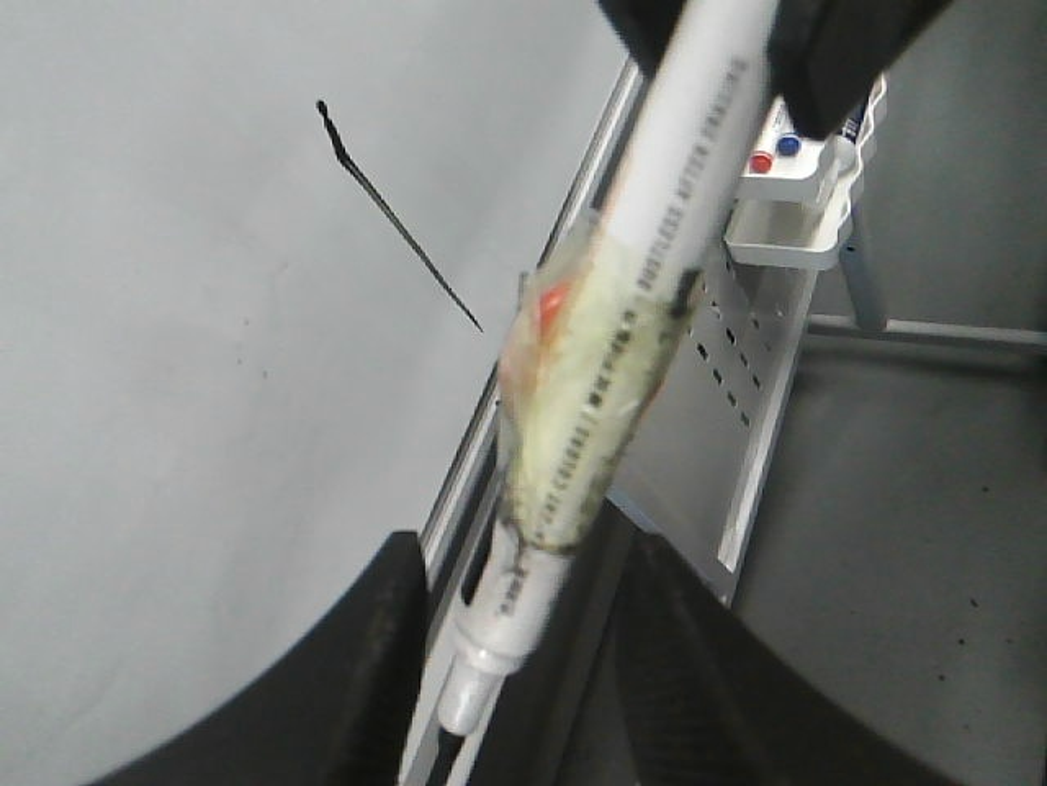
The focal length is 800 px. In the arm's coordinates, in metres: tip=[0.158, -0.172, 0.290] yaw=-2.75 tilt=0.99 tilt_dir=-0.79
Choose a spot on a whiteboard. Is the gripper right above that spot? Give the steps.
Whiteboard: at (241, 380)
Spot straight below the gripper: (521, 590)
Error right in the image ≈ -0.147 m
Error up in the image ≈ 0.103 m
Image right, in the arm's axes = (cos(yaw), sin(yaw)) = (cos(-2.75), sin(-2.75)) = (-0.924, -0.382)
Image up, in the arm's axes = (-sin(yaw), cos(yaw)) = (0.382, -0.924)
Move = error right * image right + error up * image up = -0.147 * (-0.924, -0.382) + 0.103 * (0.382, -0.924) = (0.175, -0.039) m
Target = tip + move = (0.158, -0.172) + (0.175, -0.039) = (0.333, -0.211) m
Length of the move = sqrt(0.175^2 + (-0.039)^2) = 0.179 m
Lined up (within 0.02 m)? 0.179 >= 0.02, so no
